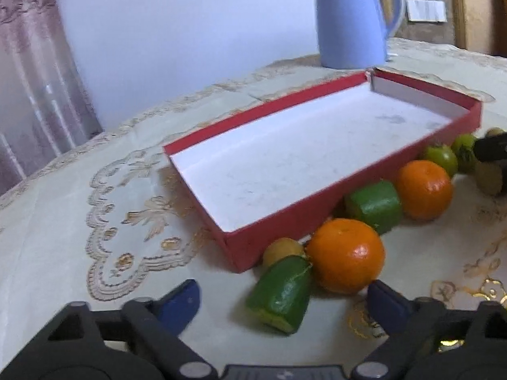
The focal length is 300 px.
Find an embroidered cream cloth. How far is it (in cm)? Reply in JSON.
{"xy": [105, 226], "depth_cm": 26.3}
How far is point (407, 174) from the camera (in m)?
0.193
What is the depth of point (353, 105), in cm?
38.0
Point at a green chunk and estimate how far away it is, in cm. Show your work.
Position in the image: (374, 205)
Edges: (365, 187), (383, 232)
Apparent size = sqrt((383 - 365)^2 + (232 - 187)^2) = 48 px
Real size: about 3.2 cm
Depth = focal length * real size / apparent size = 300 * 3.2 / 48 = 20.0 cm
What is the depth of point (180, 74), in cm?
107.1
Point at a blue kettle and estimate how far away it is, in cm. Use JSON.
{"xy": [354, 33], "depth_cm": 51.8}
